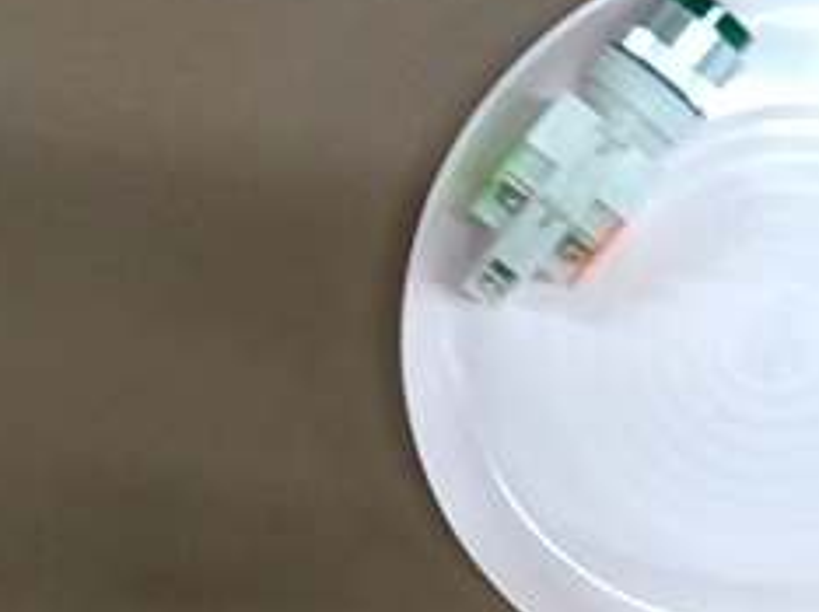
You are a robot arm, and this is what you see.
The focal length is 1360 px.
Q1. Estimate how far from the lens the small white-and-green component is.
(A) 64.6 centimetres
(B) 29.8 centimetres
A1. B

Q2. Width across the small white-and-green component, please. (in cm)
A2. 2.8 centimetres.

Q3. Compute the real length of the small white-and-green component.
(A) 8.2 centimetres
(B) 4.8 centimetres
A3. A

